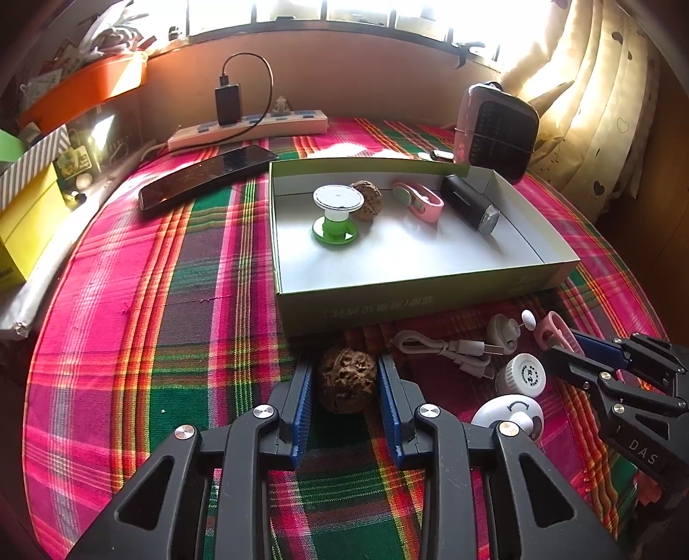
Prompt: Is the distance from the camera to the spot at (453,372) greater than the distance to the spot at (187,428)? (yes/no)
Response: Yes

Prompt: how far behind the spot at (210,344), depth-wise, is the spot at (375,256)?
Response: 2.0 in

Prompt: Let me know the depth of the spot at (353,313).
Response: 5.2 in

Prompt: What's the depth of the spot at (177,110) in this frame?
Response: 14.6 in

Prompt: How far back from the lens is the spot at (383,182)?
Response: 9.2 in

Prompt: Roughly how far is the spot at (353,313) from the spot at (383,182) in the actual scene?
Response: 6.2 in

